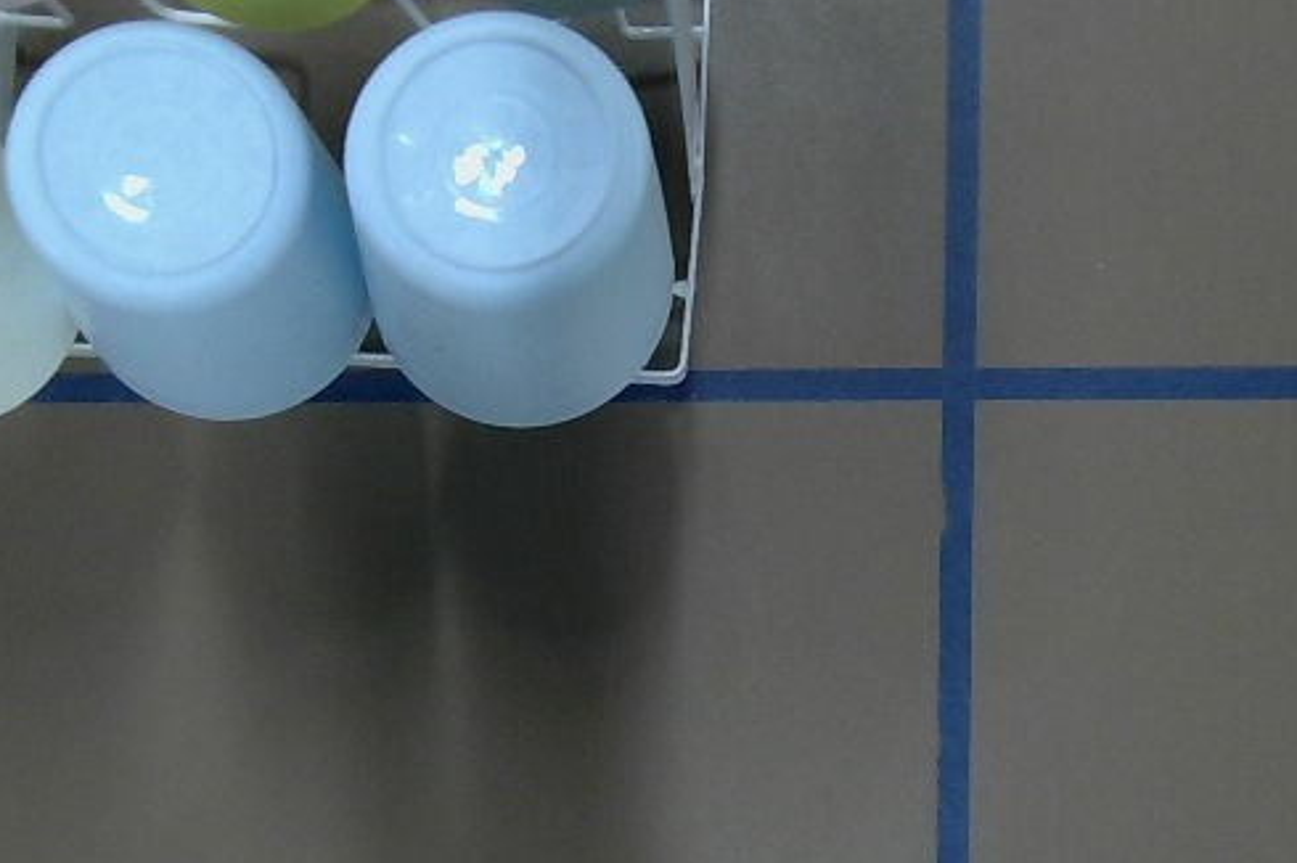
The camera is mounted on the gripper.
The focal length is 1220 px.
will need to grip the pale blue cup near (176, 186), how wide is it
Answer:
about 5.9 centimetres
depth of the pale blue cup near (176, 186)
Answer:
about 23.6 centimetres
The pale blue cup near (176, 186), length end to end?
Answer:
about 9.1 centimetres
